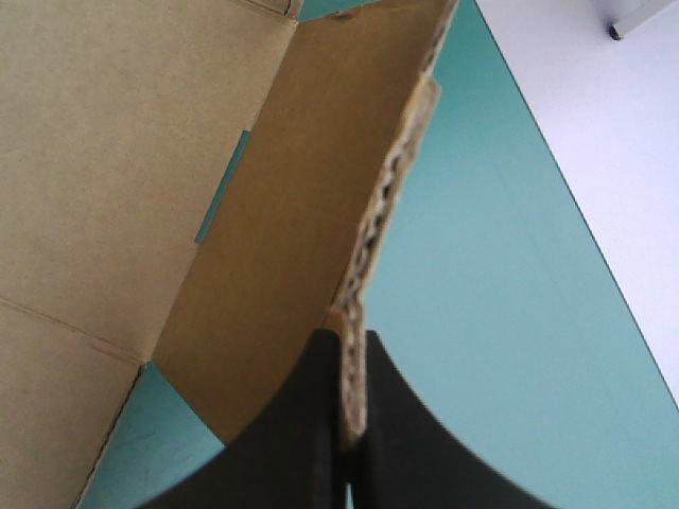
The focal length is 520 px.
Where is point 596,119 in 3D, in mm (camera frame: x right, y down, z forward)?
(591, -254, 1210)

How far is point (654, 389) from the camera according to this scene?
391 mm

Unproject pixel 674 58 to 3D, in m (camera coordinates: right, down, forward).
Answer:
(0.840, -0.429, 1.322)

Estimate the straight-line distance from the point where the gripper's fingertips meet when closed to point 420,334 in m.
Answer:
0.228

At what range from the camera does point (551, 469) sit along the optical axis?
0.354 meters

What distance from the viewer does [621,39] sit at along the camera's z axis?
1281 mm

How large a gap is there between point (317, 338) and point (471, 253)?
0.269 metres

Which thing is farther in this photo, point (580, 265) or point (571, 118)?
point (571, 118)

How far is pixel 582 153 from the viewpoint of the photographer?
3.873 feet

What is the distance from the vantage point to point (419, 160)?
36.2 cm

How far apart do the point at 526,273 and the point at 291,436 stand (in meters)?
0.329

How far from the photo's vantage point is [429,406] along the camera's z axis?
333mm

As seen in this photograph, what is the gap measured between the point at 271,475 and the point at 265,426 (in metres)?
0.014

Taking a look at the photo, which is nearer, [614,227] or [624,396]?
[624,396]

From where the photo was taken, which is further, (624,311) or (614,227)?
(614,227)

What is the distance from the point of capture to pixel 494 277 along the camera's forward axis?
1.199ft

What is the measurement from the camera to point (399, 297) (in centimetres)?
34.1

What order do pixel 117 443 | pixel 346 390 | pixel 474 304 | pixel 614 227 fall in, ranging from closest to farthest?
pixel 346 390, pixel 117 443, pixel 474 304, pixel 614 227

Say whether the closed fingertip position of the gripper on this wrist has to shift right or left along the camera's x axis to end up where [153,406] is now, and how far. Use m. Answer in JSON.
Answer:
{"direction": "left", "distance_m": 0.101}

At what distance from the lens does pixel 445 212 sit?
0.362m

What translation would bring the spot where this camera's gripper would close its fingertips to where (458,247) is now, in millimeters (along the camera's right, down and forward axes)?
(82, -20, 239)

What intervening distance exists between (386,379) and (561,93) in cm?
125.7

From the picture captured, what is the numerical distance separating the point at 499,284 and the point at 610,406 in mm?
121

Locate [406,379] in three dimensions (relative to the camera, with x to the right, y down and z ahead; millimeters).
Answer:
(43, 94, 332)

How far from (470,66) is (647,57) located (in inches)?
45.75

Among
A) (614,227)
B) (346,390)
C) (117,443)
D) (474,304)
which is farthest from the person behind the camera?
(614,227)

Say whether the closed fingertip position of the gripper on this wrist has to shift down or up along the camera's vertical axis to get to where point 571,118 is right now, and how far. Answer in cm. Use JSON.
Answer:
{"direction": "up", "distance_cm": 28.5}
